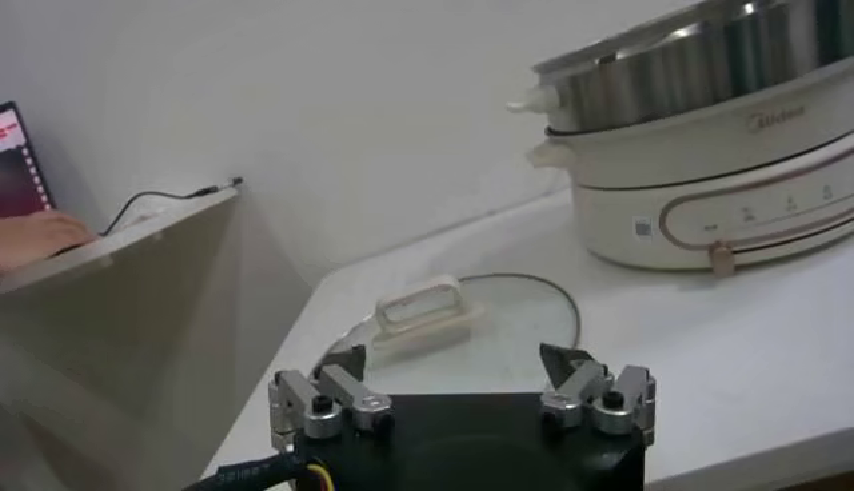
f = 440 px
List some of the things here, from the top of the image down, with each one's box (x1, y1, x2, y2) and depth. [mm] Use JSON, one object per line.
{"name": "white electric cooker", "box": [508, 0, 854, 275], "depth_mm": 338}
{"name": "laptop", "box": [0, 103, 55, 219], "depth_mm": 759}
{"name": "glass pot lid", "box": [319, 274, 580, 394], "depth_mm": 431}

